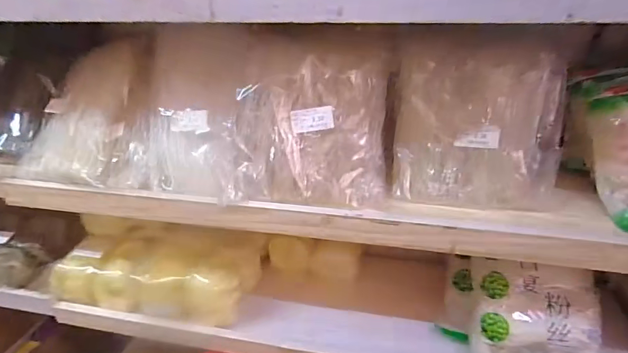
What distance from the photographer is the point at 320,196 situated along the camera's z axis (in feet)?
1.848

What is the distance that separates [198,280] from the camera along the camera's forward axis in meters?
0.678

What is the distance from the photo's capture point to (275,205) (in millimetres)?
558

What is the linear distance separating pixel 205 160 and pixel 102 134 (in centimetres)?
18.6

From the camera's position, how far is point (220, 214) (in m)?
0.547

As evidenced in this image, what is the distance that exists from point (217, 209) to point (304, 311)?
1.167 feet

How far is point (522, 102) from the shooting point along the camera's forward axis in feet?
1.665

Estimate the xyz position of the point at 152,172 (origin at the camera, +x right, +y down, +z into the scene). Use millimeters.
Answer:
(-248, -6, 609)

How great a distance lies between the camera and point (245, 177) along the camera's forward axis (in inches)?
21.95

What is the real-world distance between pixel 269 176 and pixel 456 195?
0.875 feet

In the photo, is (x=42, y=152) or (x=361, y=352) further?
(x=361, y=352)

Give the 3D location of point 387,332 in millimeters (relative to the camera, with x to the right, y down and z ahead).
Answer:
(134, 284, 712)

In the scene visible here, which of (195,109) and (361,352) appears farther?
(361,352)

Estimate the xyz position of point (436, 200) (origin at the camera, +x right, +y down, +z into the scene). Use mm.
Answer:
(177, 35, 567)

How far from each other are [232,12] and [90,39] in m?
0.401

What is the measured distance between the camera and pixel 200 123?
0.588 m

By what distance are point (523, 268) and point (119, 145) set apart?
26.99 inches

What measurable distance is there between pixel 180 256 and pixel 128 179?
208 millimetres

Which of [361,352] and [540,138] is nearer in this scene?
[540,138]

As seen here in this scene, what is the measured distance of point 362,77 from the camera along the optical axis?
0.532m

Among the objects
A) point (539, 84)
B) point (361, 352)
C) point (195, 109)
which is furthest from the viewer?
point (361, 352)

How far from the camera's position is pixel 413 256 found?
78.4cm

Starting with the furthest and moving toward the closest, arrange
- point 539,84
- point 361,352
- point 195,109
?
1. point 361,352
2. point 195,109
3. point 539,84
